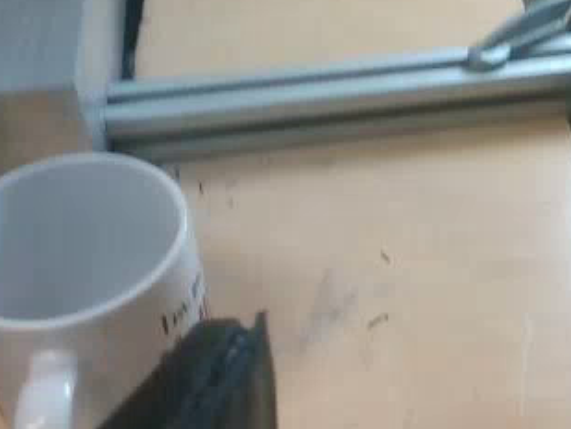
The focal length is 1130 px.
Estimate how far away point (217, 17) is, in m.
0.647
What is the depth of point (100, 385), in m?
0.370
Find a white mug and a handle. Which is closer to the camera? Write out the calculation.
White mug: pixel (67, 270), depth: about 43.4 cm
Handle: pixel (45, 396), depth: about 34.4 cm
Compare the depths: 34.4 < 43.4
Answer: handle
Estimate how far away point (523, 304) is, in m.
0.477
